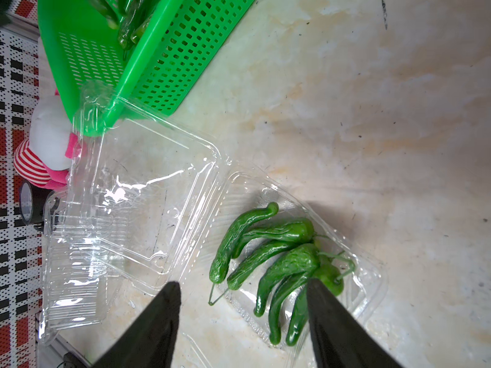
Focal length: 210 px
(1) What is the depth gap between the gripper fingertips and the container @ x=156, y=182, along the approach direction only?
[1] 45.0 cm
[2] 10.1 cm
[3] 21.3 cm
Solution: [3] 21.3 cm
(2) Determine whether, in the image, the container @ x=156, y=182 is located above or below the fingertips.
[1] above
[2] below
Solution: [1] above
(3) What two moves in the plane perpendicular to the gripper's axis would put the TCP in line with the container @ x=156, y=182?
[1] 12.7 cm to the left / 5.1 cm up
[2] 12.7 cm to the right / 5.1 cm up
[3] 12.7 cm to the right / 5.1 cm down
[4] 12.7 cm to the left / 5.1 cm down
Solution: [4] 12.7 cm to the left / 5.1 cm down
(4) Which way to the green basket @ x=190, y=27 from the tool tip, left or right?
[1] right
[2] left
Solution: [2] left
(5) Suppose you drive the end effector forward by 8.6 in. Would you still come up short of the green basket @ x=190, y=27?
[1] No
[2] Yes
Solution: [1] No
